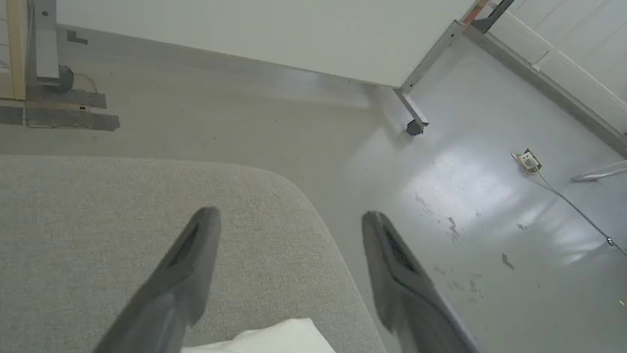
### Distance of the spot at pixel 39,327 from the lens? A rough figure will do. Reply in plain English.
Maybe 223 mm.

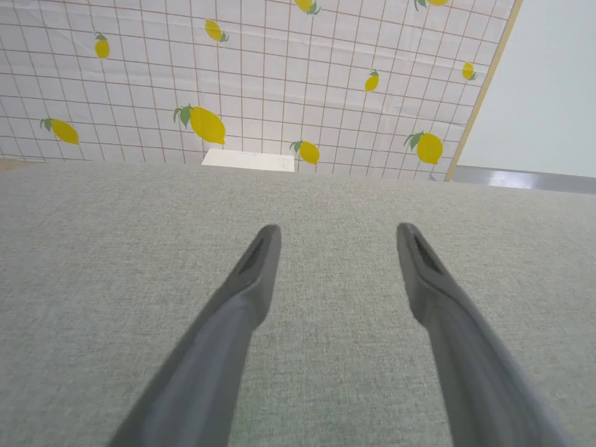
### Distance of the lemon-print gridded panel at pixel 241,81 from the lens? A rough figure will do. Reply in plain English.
Maybe 710 mm.

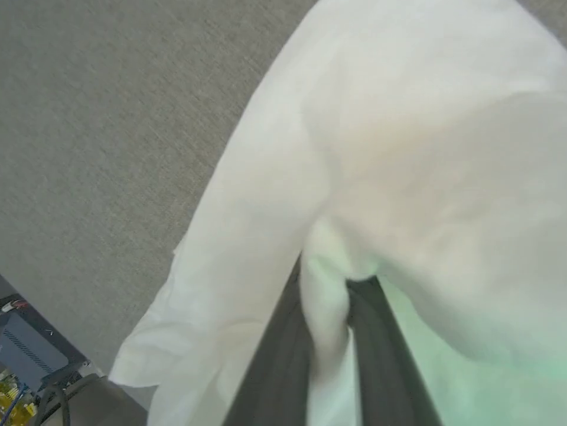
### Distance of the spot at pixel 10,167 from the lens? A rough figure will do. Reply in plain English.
Maybe 157 mm.

